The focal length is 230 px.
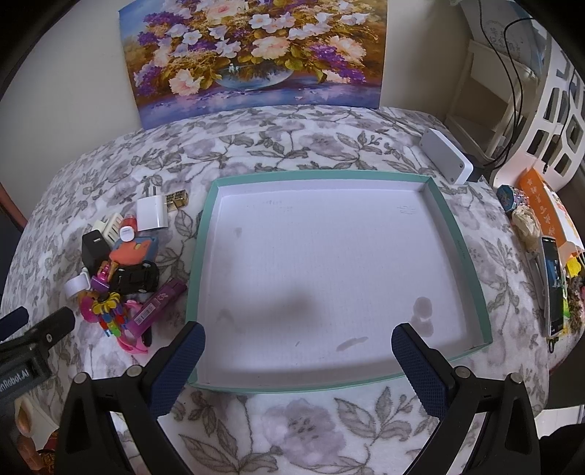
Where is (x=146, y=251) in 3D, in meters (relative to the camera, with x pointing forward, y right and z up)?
(0.222, -0.175, 0.007)

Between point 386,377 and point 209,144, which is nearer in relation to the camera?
point 386,377

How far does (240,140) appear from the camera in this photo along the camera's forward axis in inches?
13.37

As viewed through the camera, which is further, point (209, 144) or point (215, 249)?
point (209, 144)

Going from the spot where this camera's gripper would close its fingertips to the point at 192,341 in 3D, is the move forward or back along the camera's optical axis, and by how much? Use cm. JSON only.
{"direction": "back", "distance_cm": 3.9}

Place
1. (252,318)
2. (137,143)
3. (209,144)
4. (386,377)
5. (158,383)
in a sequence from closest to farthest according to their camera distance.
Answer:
(158,383) → (386,377) → (252,318) → (209,144) → (137,143)

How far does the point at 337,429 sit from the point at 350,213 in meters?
0.233

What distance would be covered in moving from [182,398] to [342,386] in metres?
0.150

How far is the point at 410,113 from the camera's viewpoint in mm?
429

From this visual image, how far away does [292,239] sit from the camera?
245mm

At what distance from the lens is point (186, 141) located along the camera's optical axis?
0.361 m

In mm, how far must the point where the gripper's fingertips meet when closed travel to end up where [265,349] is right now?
82

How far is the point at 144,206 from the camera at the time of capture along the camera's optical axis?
0.233 m

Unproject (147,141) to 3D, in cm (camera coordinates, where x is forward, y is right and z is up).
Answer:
(38.5, -34.3, 26.8)

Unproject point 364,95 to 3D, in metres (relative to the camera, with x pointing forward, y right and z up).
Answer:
(0.393, 0.153, 0.365)

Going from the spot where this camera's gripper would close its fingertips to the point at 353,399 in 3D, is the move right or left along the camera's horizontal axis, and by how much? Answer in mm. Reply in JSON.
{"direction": "right", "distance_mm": 50}

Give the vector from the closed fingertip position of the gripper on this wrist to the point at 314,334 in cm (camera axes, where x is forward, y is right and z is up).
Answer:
(6.7, 1.6, -3.4)

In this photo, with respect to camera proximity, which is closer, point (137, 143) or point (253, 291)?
point (253, 291)

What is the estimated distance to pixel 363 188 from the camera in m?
0.281

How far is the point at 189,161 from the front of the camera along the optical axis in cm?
32.3

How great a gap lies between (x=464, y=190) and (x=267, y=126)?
374mm

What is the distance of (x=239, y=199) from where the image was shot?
27.5 cm

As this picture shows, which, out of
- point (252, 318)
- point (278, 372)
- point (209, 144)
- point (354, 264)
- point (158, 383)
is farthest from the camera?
point (209, 144)

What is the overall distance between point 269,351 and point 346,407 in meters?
0.088

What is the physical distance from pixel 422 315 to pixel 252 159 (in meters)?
0.309

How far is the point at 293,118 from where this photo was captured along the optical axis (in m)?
0.370

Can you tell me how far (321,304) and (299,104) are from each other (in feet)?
1.442
